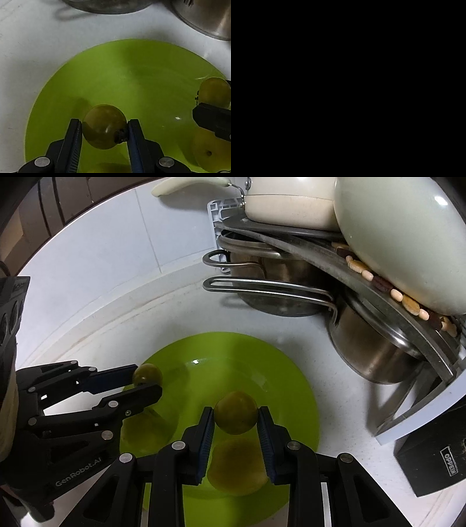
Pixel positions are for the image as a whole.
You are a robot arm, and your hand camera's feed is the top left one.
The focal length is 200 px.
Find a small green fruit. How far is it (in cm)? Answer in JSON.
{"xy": [103, 126], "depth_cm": 11.1}
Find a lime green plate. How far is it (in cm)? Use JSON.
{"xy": [132, 75], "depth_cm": 20.9}
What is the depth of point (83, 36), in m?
0.25
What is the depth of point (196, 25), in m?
0.26
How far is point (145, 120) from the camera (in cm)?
18.4
